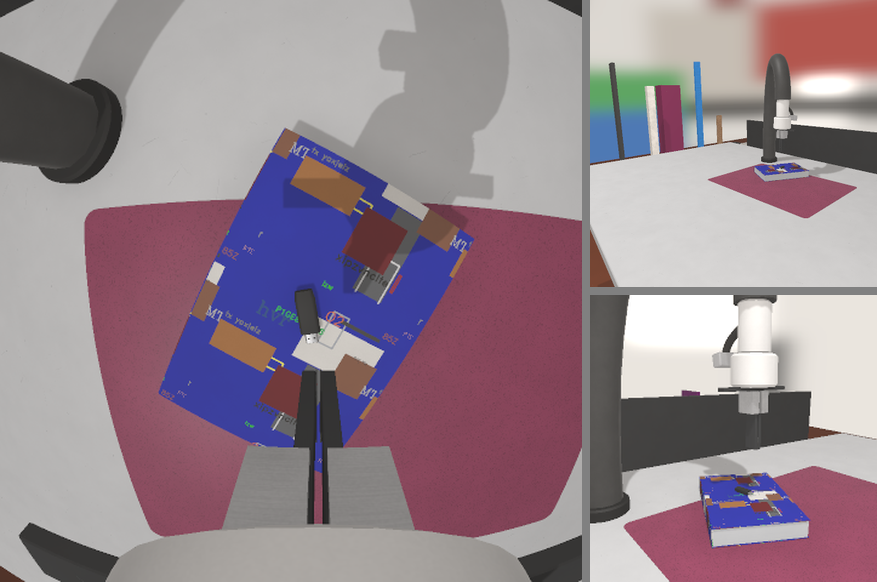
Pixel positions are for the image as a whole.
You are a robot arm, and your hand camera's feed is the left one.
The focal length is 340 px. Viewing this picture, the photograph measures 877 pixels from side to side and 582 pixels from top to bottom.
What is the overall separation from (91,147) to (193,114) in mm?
85

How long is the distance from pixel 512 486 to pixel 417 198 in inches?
12.63

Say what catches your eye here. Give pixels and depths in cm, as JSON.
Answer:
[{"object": "plug", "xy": [307, 314], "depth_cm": 21.4}, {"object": "book", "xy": [351, 278], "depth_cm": 21.5}]

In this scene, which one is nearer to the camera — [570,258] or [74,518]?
[570,258]

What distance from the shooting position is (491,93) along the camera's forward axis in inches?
8.10

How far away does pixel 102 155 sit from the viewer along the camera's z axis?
228 millimetres

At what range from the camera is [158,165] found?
0.239 meters

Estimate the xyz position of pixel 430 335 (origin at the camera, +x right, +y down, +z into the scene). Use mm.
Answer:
(107, 35, 248)

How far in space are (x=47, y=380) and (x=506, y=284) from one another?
44.2cm

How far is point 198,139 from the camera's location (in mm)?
233

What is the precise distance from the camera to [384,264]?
8.32 inches

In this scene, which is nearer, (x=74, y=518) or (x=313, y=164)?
(x=313, y=164)

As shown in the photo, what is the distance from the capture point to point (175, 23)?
215 mm

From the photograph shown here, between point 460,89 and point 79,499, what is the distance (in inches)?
23.39

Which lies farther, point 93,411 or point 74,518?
point 74,518

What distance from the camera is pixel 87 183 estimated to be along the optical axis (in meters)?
0.246

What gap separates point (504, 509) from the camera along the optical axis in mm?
280

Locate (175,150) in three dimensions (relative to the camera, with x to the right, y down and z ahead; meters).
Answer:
(-0.090, -0.106, 0.236)
